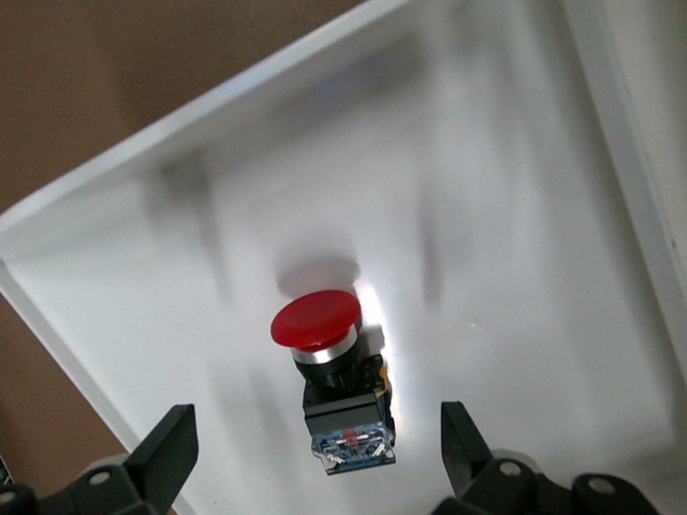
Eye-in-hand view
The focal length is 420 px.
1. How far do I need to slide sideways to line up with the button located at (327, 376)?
4 mm to the right
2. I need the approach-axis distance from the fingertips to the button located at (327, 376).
8 mm
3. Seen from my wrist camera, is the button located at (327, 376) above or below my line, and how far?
11 mm up
